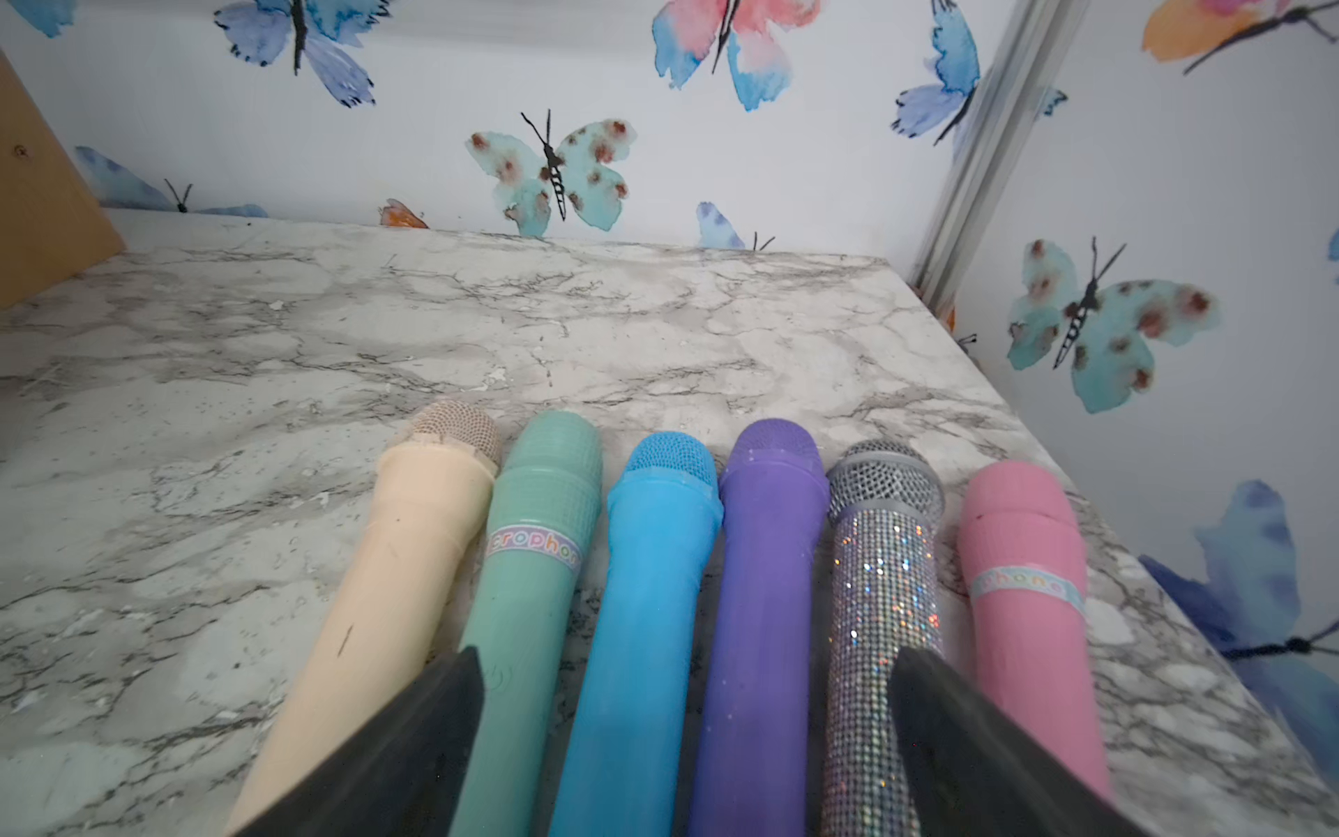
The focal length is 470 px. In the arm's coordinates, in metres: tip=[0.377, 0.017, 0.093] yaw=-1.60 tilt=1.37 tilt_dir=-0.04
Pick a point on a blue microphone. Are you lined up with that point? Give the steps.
Blue microphone: pixel (621, 771)
Going straight down, the gripper lands at: (658, 779)
Error right in the image ~ -0.010 m
Error up in the image ~ 0.001 m
Image right, in the arm's axes = (cos(yaw), sin(yaw)) = (cos(-1.60), sin(-1.60)) = (-0.029, -1.000)
Image up, in the arm's axes = (-sin(yaw), cos(yaw)) = (1.000, -0.029)
Move = error right * image right + error up * image up = -0.010 * (-0.029, -1.000) + 0.001 * (1.000, -0.029) = (0.001, 0.010) m
New position = tip + move = (0.377, 0.017) + (0.001, 0.010) = (0.378, 0.027) m
Distance to move = sqrt(0.001**2 + 0.010**2) = 0.010 m
Lined up (within 0.02 m)? 0.010 < 0.02, so yes
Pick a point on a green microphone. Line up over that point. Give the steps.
Green microphone: pixel (546, 492)
Going straight down, the gripper lands at: (658, 779)
Error right in the image ~ -0.047 m
Error up in the image ~ 0.082 m
Image right, in the arm's axes = (cos(yaw), sin(yaw)) = (cos(-1.60), sin(-1.60)) = (-0.029, -1.000)
Image up, in the arm's axes = (-sin(yaw), cos(yaw)) = (1.000, -0.029)
Move = error right * image right + error up * image up = -0.047 * (-0.029, -1.000) + 0.082 * (1.000, -0.029) = (0.083, 0.045) m
New position = tip + move = (0.377, 0.017) + (0.083, 0.045) = (0.460, 0.062) m
Distance to move = sqrt(0.083**2 + 0.045**2) = 0.094 m
Lined up before the move (within 0.02 m)? 0.094 >= 0.02, so no
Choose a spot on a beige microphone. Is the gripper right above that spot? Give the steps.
Beige microphone: pixel (439, 463)
Going straight down, the gripper lands at: (658, 779)
Error right in the image ~ -0.091 m
Error up in the image ~ 0.090 m
Image right, in the arm's axes = (cos(yaw), sin(yaw)) = (cos(-1.60), sin(-1.60)) = (-0.029, -1.000)
Image up, in the arm's axes = (-sin(yaw), cos(yaw)) = (1.000, -0.029)
Move = error right * image right + error up * image up = -0.091 * (-0.029, -1.000) + 0.090 * (1.000, -0.029) = (0.093, 0.088) m
New position = tip + move = (0.377, 0.017) + (0.093, 0.088) = (0.470, 0.105) m
Distance to move = sqrt(0.093**2 + 0.088**2) = 0.128 m
Lined up (within 0.02 m)? 0.128 >= 0.02, so no
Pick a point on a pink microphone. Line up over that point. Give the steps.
Pink microphone: pixel (1020, 542)
Going straight down, the gripper lands at: (658, 779)
Error right in the image ~ 0.143 m
Error up in the image ~ 0.076 m
Image right, in the arm's axes = (cos(yaw), sin(yaw)) = (cos(-1.60), sin(-1.60)) = (-0.029, -1.000)
Image up, in the arm's axes = (-sin(yaw), cos(yaw)) = (1.000, -0.029)
Move = error right * image right + error up * image up = 0.143 * (-0.029, -1.000) + 0.076 * (1.000, -0.029) = (0.072, -0.145) m
New position = tip + move = (0.377, 0.017) + (0.072, -0.145) = (0.449, -0.128) m
Distance to move = sqrt(0.072**2 + (-0.145)**2) = 0.162 m
Lined up before the move (within 0.02 m)? 0.162 >= 0.02, so no
